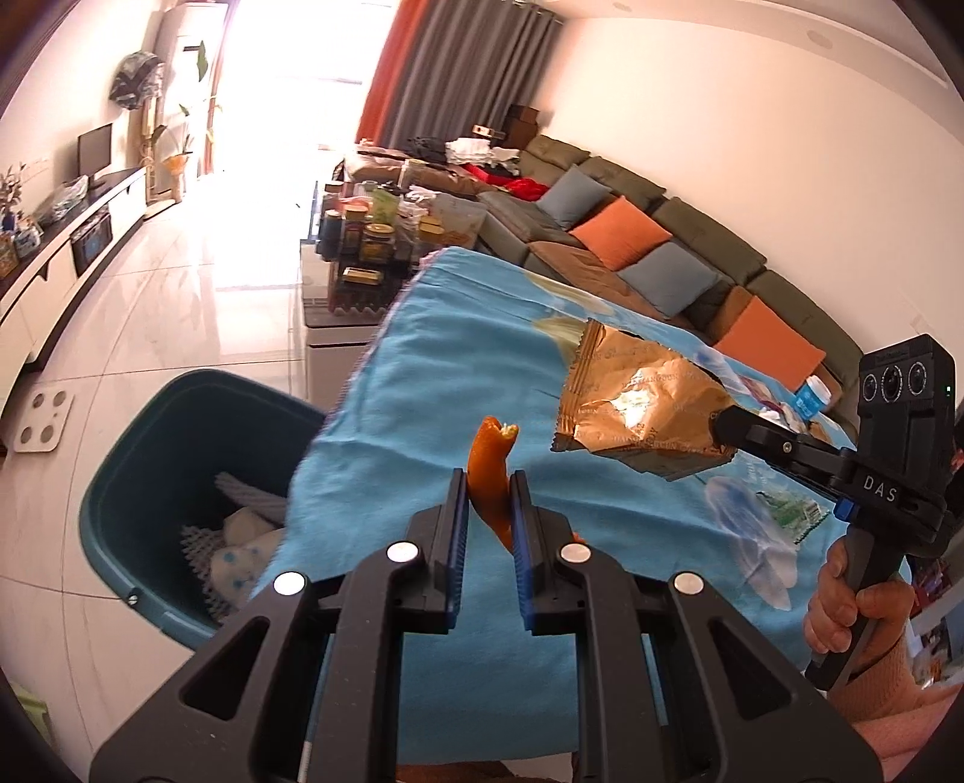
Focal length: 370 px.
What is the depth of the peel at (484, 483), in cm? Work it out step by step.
True span ≈ 1.3 cm
Edge pixels: (466, 483), (509, 485)
Span in pixels = √((509 − 466)² + (485 − 483)²) = 43 px
Distance from the camera = focal length × true span / span in pixels = 370 × 1.3 / 43 = 11.2 cm
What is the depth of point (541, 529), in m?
0.091
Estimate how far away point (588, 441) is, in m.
0.174
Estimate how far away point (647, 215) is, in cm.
182.0
